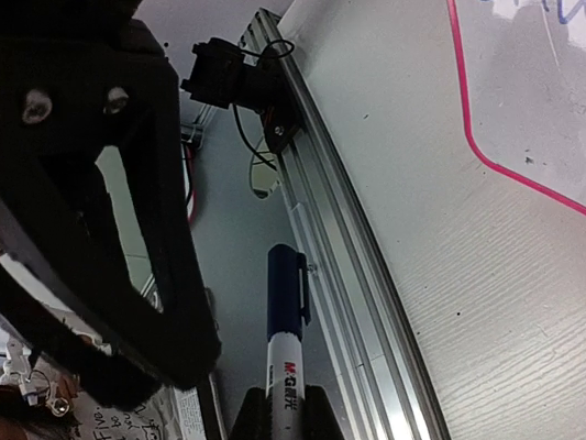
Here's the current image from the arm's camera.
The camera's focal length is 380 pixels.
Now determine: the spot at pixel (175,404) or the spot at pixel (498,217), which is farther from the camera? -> The spot at pixel (175,404), by depth.
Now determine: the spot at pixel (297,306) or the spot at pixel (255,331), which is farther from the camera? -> The spot at pixel (255,331), by depth.
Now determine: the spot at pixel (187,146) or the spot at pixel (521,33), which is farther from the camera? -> The spot at pixel (187,146), by depth.
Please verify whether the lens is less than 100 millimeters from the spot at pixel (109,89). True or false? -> True
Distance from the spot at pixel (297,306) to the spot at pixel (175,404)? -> My estimate is 978 millimeters.
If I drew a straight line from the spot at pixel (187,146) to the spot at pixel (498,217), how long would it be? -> Roughly 687 millimeters.
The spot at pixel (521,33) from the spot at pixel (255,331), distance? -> Around 469 millimeters, point to point.
